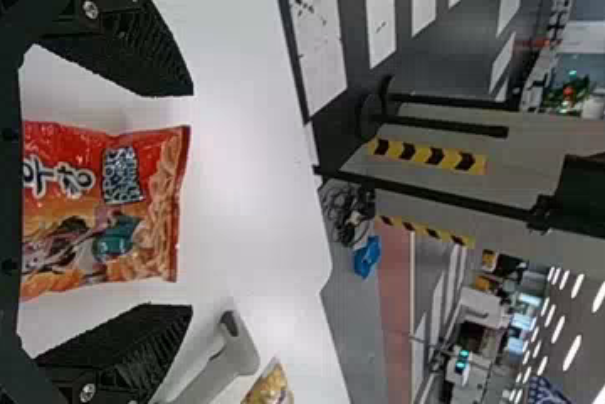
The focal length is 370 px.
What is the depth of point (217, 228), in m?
0.498
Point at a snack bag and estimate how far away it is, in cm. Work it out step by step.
Pixel: (101, 179)
Edges: (101, 281), (106, 134)
Apparent span = sqrt((106 - 101)**2 + (281 - 134)**2) = 147 px
True span ~ 13.2 cm
Distance from the camera = focal length * true span / apparent span = 370 * 13.2 / 147 = 33.2 cm
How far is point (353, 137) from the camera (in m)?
2.411
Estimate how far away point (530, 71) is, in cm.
962.0
